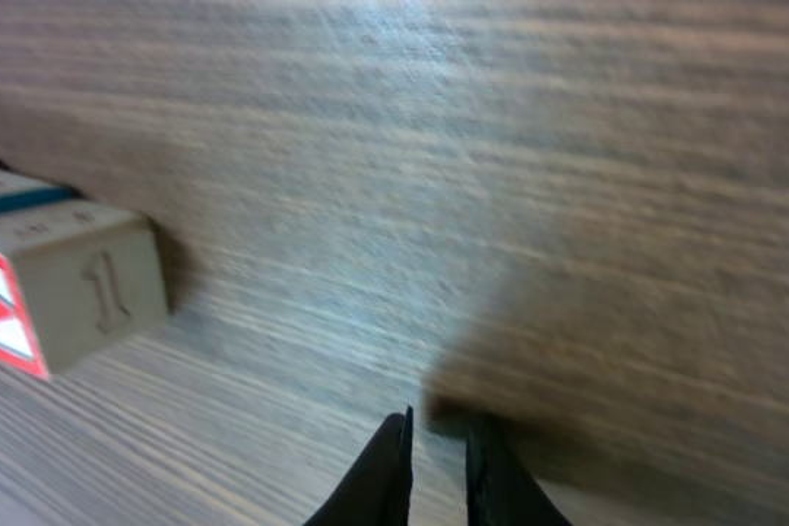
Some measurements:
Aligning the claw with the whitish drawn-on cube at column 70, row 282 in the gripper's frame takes 7.9 cm to the left and 2.5 cm up.
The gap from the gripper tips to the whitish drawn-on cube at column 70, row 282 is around 8.5 cm.
